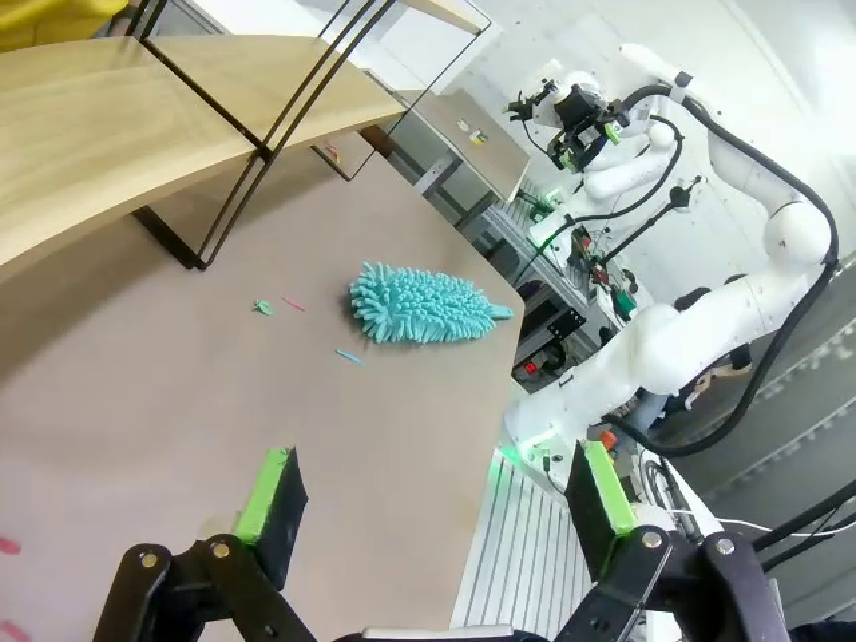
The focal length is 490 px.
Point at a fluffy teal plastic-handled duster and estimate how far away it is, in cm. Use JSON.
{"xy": [420, 306], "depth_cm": 64.0}
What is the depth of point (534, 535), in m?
0.807
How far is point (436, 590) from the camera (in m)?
0.434
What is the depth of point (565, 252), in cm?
205.1
